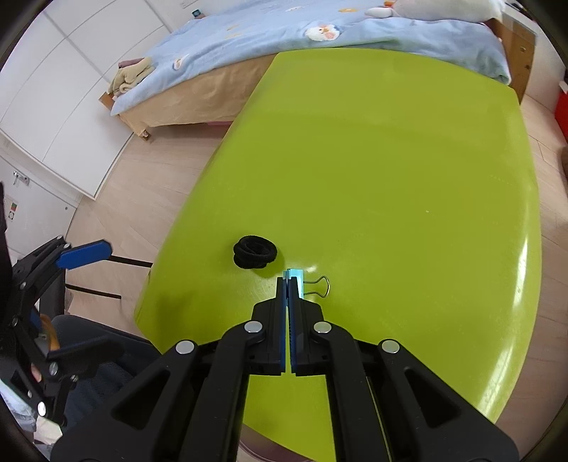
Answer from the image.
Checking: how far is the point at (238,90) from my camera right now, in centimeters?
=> 56.3 cm
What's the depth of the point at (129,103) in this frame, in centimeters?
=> 80.4 cm
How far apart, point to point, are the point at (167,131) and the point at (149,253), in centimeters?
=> 87.7 cm
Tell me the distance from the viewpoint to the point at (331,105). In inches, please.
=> 9.9 in
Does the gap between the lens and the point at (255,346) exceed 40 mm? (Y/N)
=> Y
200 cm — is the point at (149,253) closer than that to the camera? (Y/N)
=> Y
